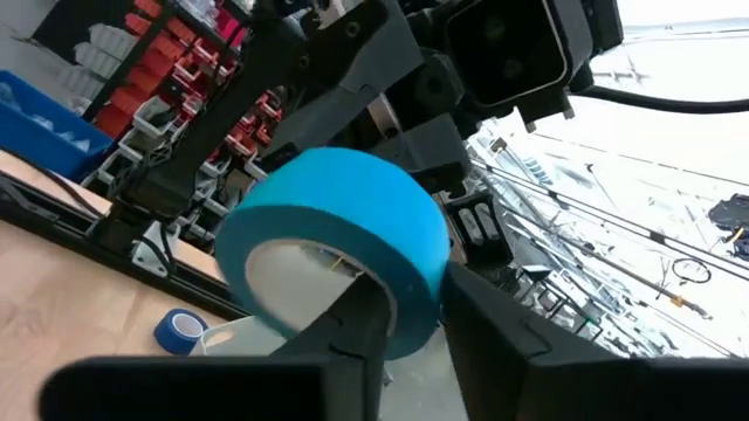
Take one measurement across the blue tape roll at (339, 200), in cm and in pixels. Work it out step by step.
Actual size ≈ 5.7 cm
Edge pixels: (223, 223), (444, 269)
Size in pixels = sqrt((444 - 223)^2 + (269 - 223)^2) = 226 px
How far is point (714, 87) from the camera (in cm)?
297.4
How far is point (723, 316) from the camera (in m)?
3.568
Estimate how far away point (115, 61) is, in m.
2.100
